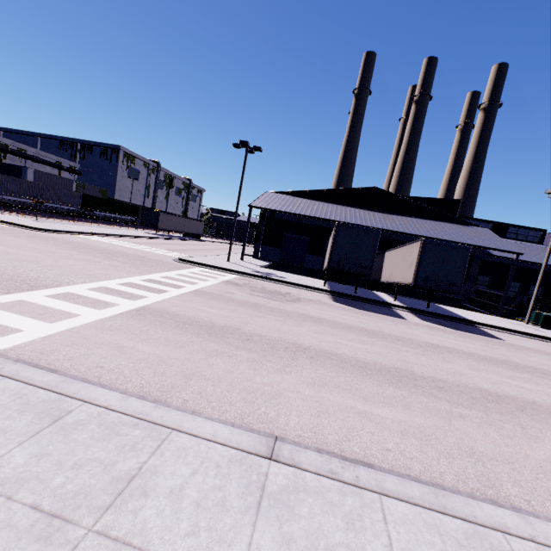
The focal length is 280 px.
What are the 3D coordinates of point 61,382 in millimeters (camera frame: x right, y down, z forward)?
(-3000, 1503, 3863)

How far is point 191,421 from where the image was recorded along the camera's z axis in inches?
141

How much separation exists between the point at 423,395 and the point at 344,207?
85.2 feet

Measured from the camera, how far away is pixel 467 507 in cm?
308

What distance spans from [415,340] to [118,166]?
65311mm

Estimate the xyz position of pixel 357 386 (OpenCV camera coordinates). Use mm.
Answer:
(1823, 2453, 6109)

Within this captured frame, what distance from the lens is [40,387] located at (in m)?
3.71

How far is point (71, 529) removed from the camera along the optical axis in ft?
7.13

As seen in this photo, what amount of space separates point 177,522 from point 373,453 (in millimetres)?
2896

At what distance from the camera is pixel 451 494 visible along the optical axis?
3219 mm

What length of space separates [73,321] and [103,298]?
88.4 inches

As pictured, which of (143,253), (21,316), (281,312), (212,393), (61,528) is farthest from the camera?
(143,253)

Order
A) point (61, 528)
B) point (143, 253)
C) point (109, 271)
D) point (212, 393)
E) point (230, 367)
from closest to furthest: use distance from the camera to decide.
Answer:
point (61, 528)
point (212, 393)
point (230, 367)
point (109, 271)
point (143, 253)

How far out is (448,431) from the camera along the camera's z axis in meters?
5.02

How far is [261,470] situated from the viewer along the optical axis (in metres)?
3.07

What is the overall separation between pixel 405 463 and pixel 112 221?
212 ft

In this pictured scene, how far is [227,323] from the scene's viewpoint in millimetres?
8633

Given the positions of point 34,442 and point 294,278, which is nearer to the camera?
point 34,442

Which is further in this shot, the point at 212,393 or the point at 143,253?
the point at 143,253

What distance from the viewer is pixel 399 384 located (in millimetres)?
6617

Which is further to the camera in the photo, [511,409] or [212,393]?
[511,409]

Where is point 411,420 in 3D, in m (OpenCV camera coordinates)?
(2.55, 2.71, 5.15)

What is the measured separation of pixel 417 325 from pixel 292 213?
51.9ft
